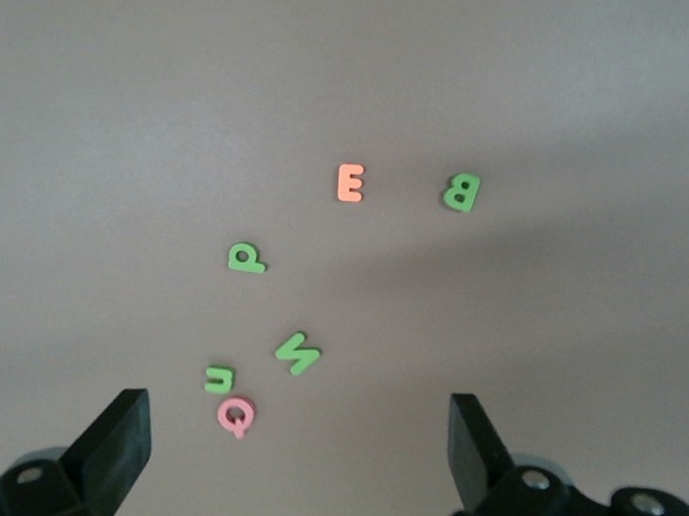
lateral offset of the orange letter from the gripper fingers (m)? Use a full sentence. Relative to the jaws, the side-to-side position of the orange letter is 0.023 m right.
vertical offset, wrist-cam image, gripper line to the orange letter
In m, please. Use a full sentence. From the hand camera's perspective, the orange letter is offset from the gripper centerline by 0.074 m up.
